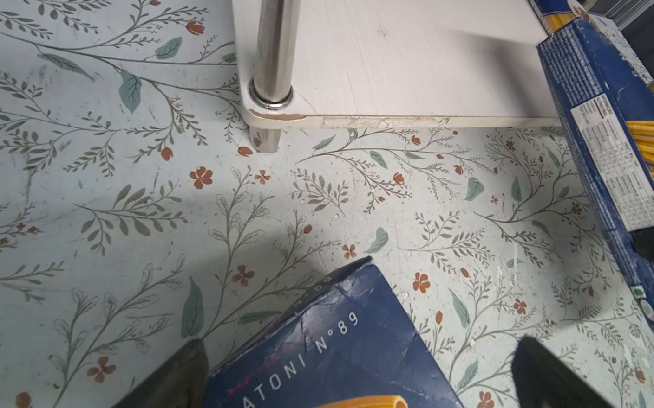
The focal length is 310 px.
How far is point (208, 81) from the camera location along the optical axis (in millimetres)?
287

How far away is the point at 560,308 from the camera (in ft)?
0.96

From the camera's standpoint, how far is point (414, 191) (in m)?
0.30

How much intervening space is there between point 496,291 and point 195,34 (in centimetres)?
36.4

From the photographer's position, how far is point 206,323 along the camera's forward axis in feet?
0.73

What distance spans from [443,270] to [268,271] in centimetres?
15.2

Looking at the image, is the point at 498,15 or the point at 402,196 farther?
the point at 498,15

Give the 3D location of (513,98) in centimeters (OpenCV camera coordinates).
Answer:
(19.0, -10.0, 29.2)

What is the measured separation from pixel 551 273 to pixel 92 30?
0.48 metres

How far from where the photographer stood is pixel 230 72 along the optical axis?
0.30m

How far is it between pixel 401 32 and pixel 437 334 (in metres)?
0.26

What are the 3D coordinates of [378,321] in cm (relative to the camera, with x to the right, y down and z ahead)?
(3.0, 6.2, 18.1)

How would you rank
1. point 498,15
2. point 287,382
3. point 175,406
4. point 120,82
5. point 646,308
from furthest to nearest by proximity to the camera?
point 498,15, point 120,82, point 646,308, point 287,382, point 175,406

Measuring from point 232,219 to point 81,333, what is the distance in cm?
10.3

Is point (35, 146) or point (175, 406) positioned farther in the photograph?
point (35, 146)

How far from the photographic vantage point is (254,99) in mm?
214

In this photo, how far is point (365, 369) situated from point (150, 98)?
0.25 metres

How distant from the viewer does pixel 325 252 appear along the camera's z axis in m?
0.26

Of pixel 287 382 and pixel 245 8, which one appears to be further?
pixel 245 8

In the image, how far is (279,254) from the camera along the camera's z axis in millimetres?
249

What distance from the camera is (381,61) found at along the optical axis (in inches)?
10.29

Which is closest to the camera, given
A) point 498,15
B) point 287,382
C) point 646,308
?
point 287,382

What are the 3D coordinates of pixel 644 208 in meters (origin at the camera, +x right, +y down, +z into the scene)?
(0.234, 0.003, 0.206)
